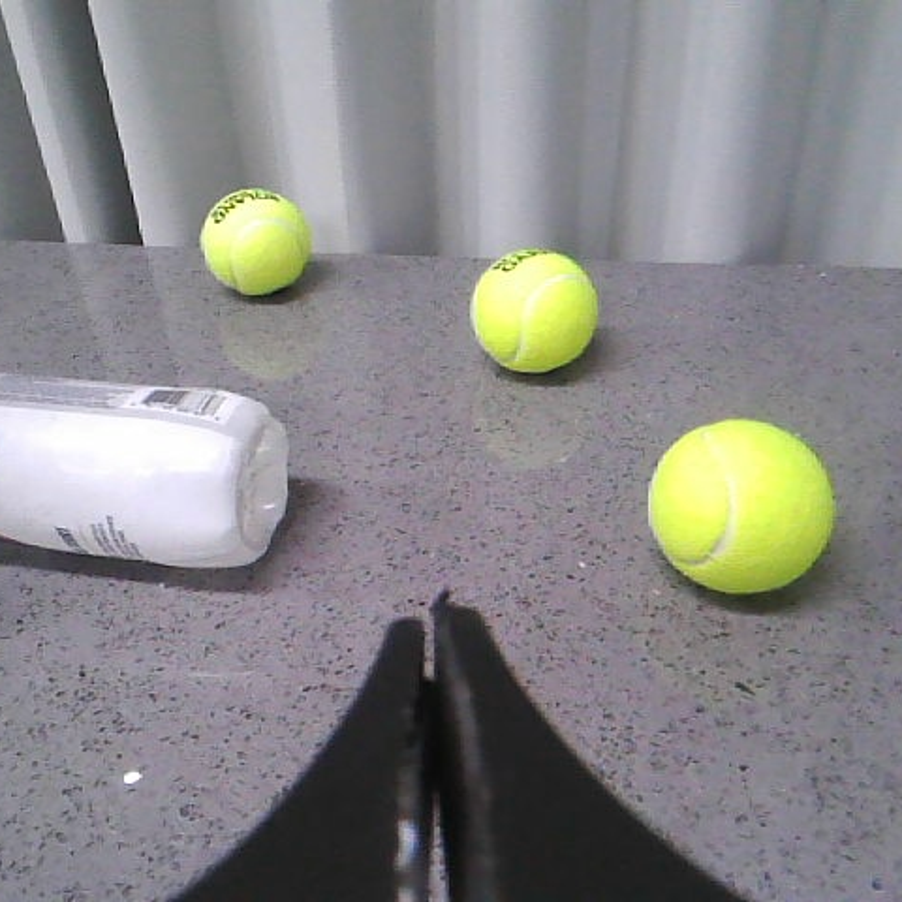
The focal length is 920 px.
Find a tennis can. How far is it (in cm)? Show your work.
Pixel: (68, 466)
Opposite edges: (47, 548), (60, 378)
Size in the image = √((60 - 47)² + (548 - 378)²) = 170 px
Physical size ≈ 7.1 cm
Distance = focal length × physical size / size in the image = 920 × 7.1 / 170 = 38.4 cm
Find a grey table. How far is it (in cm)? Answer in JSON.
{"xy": [876, 752], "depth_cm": 30.6}
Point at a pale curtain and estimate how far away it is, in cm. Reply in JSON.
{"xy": [575, 113], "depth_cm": 61.3}
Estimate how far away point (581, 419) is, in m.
0.475
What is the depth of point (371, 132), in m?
0.625
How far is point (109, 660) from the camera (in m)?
0.355
